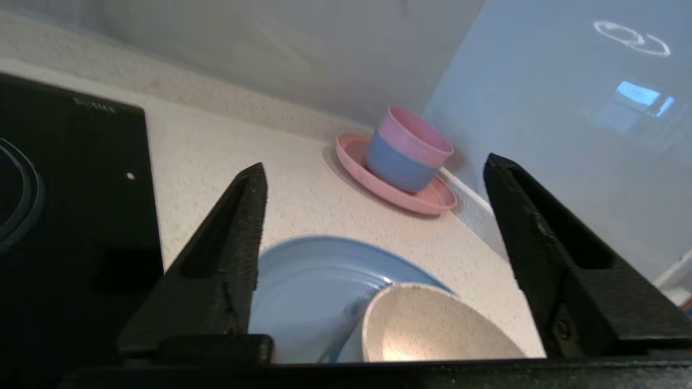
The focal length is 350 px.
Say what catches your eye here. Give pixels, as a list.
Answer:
- small cream-white bowl [427, 327]
- speckled counter [303, 184]
- flat light-blue plate [307, 286]

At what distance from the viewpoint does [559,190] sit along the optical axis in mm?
514
